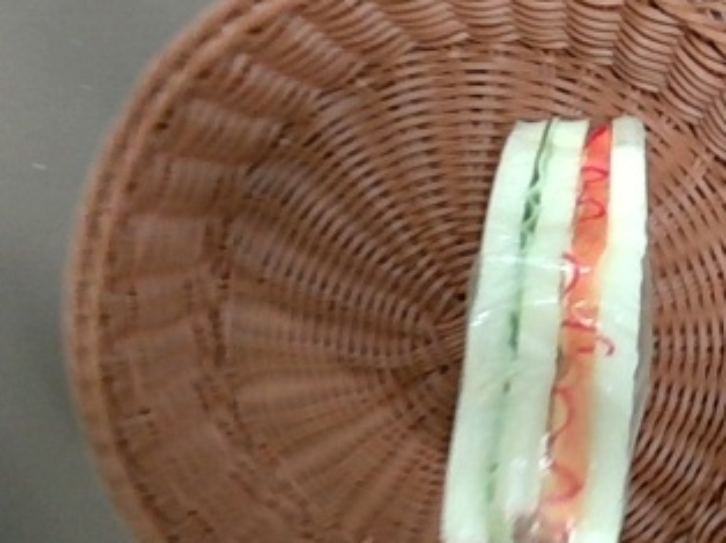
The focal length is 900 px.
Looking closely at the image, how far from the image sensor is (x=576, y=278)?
0.26 m

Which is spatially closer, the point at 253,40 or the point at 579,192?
the point at 579,192

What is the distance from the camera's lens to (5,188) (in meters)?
0.39

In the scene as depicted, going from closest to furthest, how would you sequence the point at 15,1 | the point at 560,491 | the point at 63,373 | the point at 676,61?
1. the point at 560,491
2. the point at 676,61
3. the point at 15,1
4. the point at 63,373

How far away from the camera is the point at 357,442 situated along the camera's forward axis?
0.36 metres

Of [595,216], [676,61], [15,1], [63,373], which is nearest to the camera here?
[595,216]

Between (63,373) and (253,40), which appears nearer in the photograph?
(253,40)

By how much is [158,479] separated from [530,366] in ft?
0.56

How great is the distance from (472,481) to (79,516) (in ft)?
0.79

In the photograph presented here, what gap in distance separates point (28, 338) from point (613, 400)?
0.27 m

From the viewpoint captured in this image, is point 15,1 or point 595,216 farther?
point 15,1

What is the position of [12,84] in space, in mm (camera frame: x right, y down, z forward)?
(-136, -74, 384)

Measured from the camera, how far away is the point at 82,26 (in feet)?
1.22

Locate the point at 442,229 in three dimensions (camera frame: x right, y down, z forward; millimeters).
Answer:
(31, -15, 334)

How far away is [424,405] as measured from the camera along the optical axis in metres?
0.35

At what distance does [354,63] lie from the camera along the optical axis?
0.33 m

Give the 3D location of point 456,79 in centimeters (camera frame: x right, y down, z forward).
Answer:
(3.5, -7.0, 32.8)

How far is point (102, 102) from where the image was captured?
376 mm

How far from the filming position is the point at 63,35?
1.231ft

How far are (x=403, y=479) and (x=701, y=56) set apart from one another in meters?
0.20

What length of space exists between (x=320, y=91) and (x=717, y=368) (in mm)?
182

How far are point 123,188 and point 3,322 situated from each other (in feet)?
0.39

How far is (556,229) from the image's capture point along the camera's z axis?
0.879 feet
